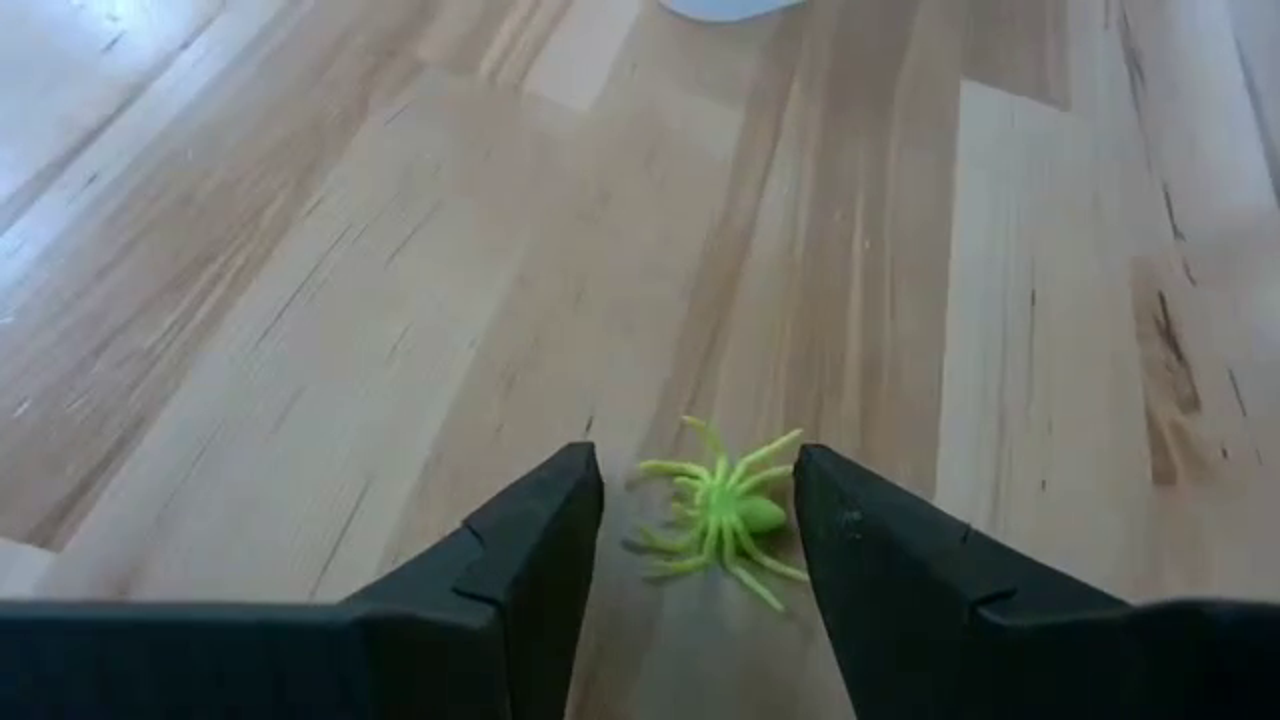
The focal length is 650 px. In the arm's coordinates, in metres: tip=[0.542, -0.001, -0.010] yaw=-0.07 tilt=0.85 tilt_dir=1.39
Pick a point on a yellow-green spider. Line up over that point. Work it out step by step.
Yellow-green spider: at (717, 521)
Going straight down, the gripper lands at: (698, 486)
Error right in the image ≈ 0.002 m
Error up in the image ≈ -0.006 m
Image right, in the arm's axes = (cos(yaw), sin(yaw)) = (cos(-0.07), sin(-0.07)) = (0.998, -0.070)
Image up, in the arm's axes = (-sin(yaw), cos(yaw)) = (0.070, 0.998)
Move = error right × image right + error up × image up = 0.002 × (0.998, -0.070) + (-0.006) × (0.070, 0.998) = (0.002, -0.006) m
Goal = tip + move = (0.542, -0.001) + (0.002, -0.006) = (0.544, -0.007) m
Distance to move = √(0.002² + (-0.006)²) = 0.006 m
Lined up to begin with (within 0.02 m)? 0.006 < 0.02, so yes
